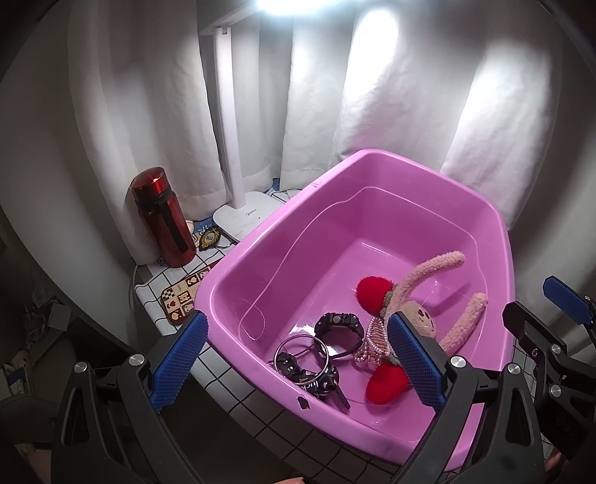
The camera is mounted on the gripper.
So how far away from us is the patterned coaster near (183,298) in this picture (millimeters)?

346 mm or so.

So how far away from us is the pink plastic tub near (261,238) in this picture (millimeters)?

194 mm or so.

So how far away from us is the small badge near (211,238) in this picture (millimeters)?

441 mm or so.

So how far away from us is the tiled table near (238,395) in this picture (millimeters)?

251 mm or so.

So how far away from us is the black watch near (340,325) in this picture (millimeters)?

282 mm or so.

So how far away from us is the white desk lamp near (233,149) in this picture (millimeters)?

382 mm or so.

